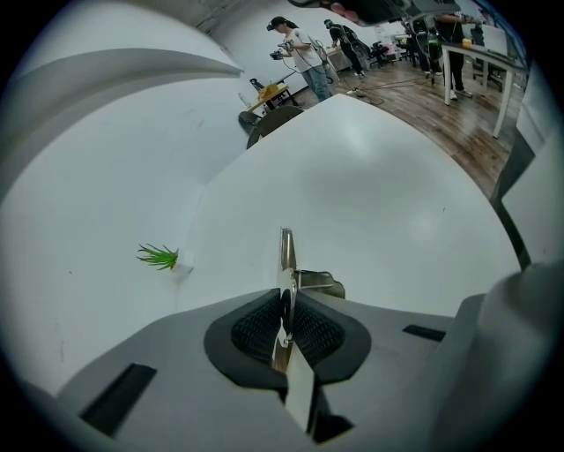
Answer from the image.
(1) The surface at x=202, y=145 — depth? Answer in mm. Roughly is fine.
Solution: The camera sees the surface at x=202, y=145 at a depth of 593 millimeters.
(2) The surface at x=330, y=244 — depth? Answer in mm. Roughly is fine.
Solution: The camera sees the surface at x=330, y=244 at a depth of 159 millimeters.
(3) The surface at x=401, y=188 — depth? Answer in mm. Roughly is fine.
Solution: The camera sees the surface at x=401, y=188 at a depth of 132 millimeters.
